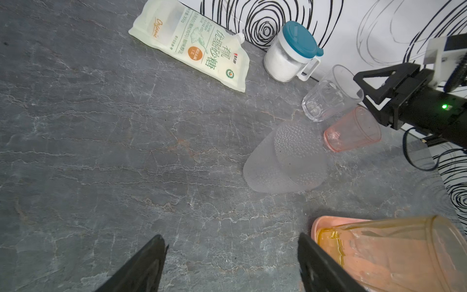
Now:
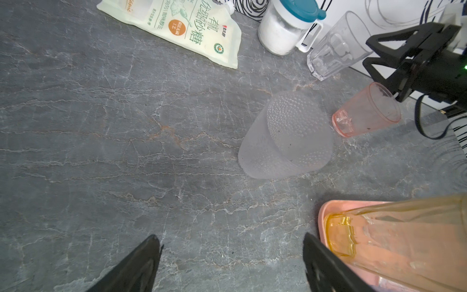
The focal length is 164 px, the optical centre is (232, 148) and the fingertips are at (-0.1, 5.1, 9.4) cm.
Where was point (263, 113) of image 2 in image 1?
[271, 137]
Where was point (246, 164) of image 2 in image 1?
[251, 178]
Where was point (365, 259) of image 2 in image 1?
[352, 270]
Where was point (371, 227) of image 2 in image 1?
[357, 240]
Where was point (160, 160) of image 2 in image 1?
[175, 170]
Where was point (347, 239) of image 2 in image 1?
[336, 251]
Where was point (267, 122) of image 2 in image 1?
[273, 144]
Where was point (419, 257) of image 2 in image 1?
[397, 268]
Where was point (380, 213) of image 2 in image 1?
[365, 229]
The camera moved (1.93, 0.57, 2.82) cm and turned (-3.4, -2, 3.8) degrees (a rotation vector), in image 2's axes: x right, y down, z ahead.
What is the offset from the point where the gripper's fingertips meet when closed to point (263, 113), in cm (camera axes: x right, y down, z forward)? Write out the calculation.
In image 1: (271, 137)
Lens distortion: small
With the camera's turn undone = (271, 137) rotated by (3.4, 2, -3.8) degrees = (276, 124)
Parallax in x = 276 - 263 = 13 px
Pixels from centre = 276 - 232 = 44 px
Depth = (focal length · move right - pixels from centre · move ahead) / parallax = (164 · 1.93 - 44 · 2.82) / 13 = (316.52 - 124.08) / 13 = 192.44 / 13 = 14.8 cm
Right of the camera ≈ 2.9 cm
Down from the camera ≈ -3.0 cm
Offset = (right, down, depth) - fingertips = (2.9, -3.0, 14.8) - (-0.1, 5.1, 9.4) = (3.0, -8.1, 5.4) cm
Between the fingers? no
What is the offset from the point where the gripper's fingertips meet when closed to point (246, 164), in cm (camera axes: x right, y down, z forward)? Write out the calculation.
In image 1: (251, 178)
Lens distortion: small
With the camera's turn undone = (251, 178) rotated by (3.4, 2, -3.8) degrees = (258, 167)
Parallax in x = 258 - 246 = 12 px
Pixels from centre = 258 - 232 = 26 px
Depth = (focal length · move right - pixels from centre · move ahead) / parallax = (164 · 1.93 - 26 · 2.82) / 12 = (316.52 - 73.32) / 12 = 243.2 / 12 = 20.3 cm
Right of the camera ≈ 1.7 cm
Down from the camera ≈ 1.8 cm
Offset = (right, down, depth) - fingertips = (1.7, 1.8, 20.3) - (-0.1, 5.1, 9.4) = (1.8, -3.3, 10.9) cm
Between the fingers? no
